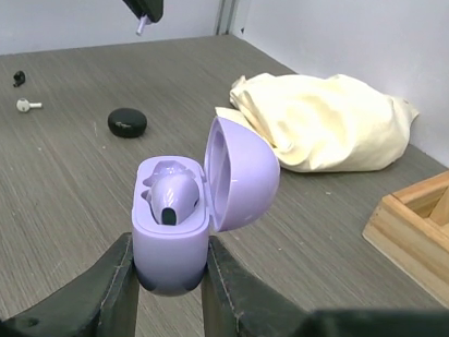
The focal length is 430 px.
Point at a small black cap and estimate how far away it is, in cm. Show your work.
Position in the image: (128, 122)
Endpoints: (108, 123), (146, 123)
Apparent span = 146 - 108 = 38 px
Real span ~ 4.6 cm
Depth = focal length * real span / apparent span = 430 * 4.6 / 38 = 52.1 cm
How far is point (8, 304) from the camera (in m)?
0.326
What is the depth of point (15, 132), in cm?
50.6
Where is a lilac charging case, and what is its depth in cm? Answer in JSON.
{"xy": [233, 192], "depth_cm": 10.2}
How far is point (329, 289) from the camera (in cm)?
38.1
